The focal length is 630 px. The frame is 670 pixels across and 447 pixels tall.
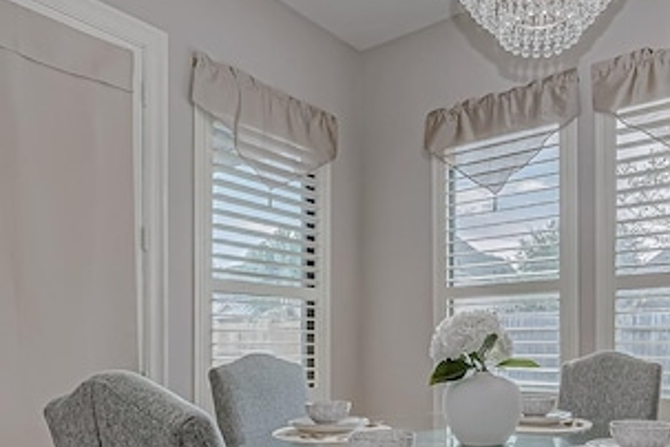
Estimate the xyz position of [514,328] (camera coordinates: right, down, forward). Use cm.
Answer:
(97, 57, 322)

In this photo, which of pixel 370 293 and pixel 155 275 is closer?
pixel 155 275

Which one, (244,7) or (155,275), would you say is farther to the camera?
(244,7)

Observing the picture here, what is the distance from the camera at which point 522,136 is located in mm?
3298

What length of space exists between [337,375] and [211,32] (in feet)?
6.50

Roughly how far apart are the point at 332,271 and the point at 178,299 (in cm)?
105

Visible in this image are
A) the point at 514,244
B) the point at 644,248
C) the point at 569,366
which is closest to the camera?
the point at 569,366

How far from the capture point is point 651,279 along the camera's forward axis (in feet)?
8.81

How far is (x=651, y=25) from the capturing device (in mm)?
2868

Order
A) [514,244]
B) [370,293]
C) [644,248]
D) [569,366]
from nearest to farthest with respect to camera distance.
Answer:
[569,366], [644,248], [514,244], [370,293]

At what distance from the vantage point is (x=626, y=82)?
2.86 metres

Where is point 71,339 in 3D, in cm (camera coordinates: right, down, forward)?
(-101, 48, 264)

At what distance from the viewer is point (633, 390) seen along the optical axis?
2.08 metres

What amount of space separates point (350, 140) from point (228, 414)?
7.53 ft

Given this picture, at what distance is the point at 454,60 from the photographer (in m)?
3.68

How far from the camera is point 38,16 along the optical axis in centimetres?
274

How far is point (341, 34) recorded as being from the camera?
4.03 meters

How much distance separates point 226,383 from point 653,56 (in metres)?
2.35

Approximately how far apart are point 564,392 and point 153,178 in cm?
201

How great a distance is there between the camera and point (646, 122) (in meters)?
2.80

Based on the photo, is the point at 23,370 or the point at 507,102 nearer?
the point at 23,370

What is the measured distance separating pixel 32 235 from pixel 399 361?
2040 mm

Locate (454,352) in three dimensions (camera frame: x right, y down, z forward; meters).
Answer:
(0.32, 0.35, 1.61)
